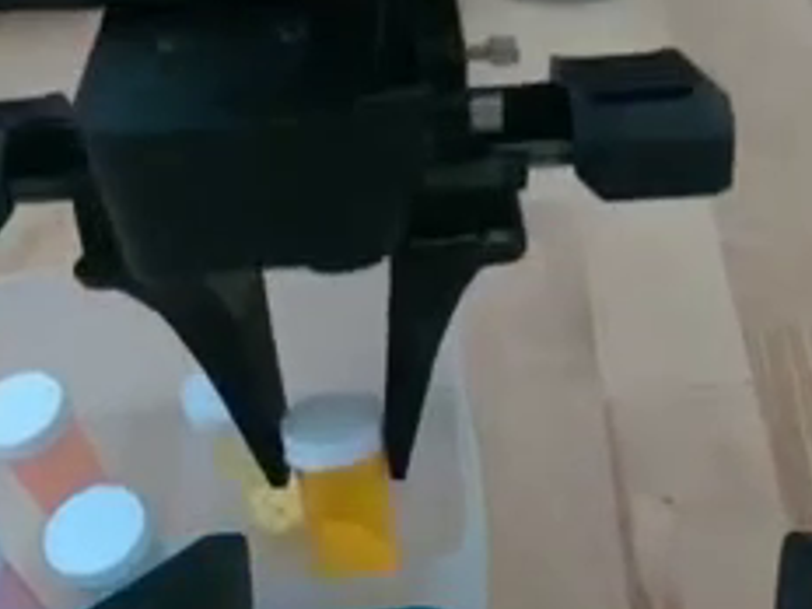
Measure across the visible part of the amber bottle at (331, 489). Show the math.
Physical size ≈ 2.2 cm
Opposite edges: (298, 496), (387, 479)
Size in the image = √((387 − 298)² + (496 − 479)²) = 91 px
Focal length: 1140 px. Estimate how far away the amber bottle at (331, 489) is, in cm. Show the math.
Distance = focal length × physical size ÷ size in the image = 1140 × 2.2 ÷ 91 = 27.6 cm
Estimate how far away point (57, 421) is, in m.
0.311
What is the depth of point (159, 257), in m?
0.185
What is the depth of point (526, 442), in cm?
35.6
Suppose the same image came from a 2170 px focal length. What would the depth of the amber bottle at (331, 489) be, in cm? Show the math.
Distance = focal length × physical size ÷ size in the image = 2170 × 2.2 ÷ 91 = 52.5 cm
